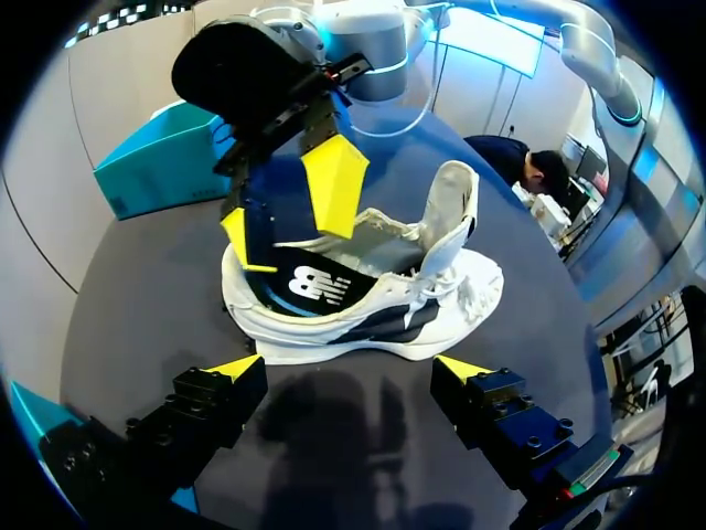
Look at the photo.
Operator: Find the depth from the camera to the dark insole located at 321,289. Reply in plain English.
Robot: The dark insole located at 321,289 sits 17.4 cm from the camera.
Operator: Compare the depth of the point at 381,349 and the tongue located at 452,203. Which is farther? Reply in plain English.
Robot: Between the point at 381,349 and the tongue located at 452,203, the greater distance from the camera belongs to the point at 381,349.
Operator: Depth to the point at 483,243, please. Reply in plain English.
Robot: The camera is separated from the point at 483,243 by 33.7 cm.
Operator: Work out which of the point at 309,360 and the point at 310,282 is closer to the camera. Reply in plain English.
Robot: Weighing the point at 309,360 against the point at 310,282 for camera distance, the nearer is the point at 310,282.
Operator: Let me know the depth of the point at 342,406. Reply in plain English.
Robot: Seen from the camera, the point at 342,406 lies at a depth of 19.2 cm.
